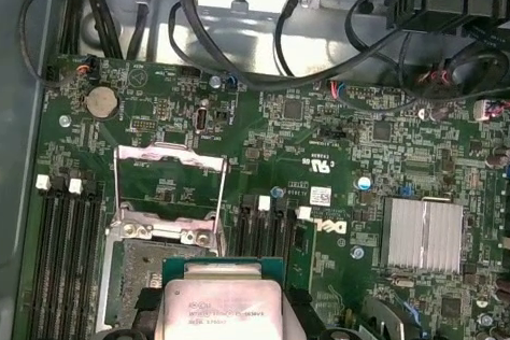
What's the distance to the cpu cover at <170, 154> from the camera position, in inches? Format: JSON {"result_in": 9}
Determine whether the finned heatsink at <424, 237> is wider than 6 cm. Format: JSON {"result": false}
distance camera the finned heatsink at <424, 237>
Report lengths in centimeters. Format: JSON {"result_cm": 26}
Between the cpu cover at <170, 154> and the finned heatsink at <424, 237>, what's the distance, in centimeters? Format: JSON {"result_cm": 16}
